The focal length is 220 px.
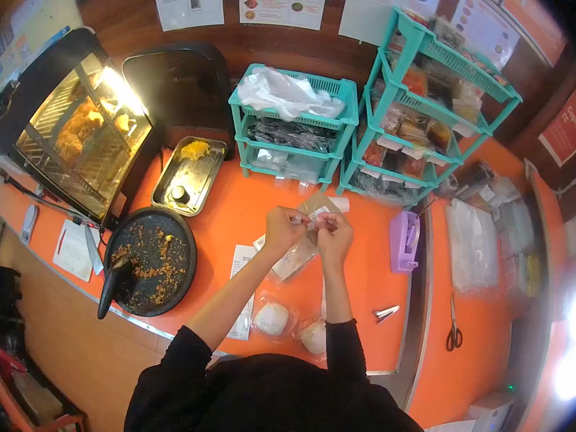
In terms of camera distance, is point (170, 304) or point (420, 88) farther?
point (170, 304)

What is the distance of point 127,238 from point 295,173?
609 mm

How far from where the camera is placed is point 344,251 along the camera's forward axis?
0.417m

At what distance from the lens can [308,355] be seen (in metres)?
0.496

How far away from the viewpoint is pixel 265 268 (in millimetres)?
370

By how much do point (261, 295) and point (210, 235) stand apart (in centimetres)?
24.3

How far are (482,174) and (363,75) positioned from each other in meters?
0.516

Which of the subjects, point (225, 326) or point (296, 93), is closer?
point (225, 326)

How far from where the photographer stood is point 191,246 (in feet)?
1.944

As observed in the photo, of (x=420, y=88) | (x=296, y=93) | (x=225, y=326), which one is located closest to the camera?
(x=225, y=326)

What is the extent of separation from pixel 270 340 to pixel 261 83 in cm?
68.0

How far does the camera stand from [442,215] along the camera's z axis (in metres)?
0.662

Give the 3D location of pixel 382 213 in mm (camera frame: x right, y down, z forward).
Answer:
(359, -12, 786)

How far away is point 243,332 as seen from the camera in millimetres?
557

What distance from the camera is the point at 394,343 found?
559 millimetres

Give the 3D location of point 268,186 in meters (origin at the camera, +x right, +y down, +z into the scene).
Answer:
(-0.063, -0.097, 0.729)

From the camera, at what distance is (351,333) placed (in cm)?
36.9

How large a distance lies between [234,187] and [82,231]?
2.214 feet

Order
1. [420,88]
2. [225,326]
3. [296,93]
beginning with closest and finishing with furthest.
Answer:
[225,326] < [420,88] < [296,93]

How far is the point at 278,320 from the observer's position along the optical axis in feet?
1.730

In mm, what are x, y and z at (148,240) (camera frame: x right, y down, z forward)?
(-447, 77, 609)

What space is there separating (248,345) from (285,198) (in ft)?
1.511
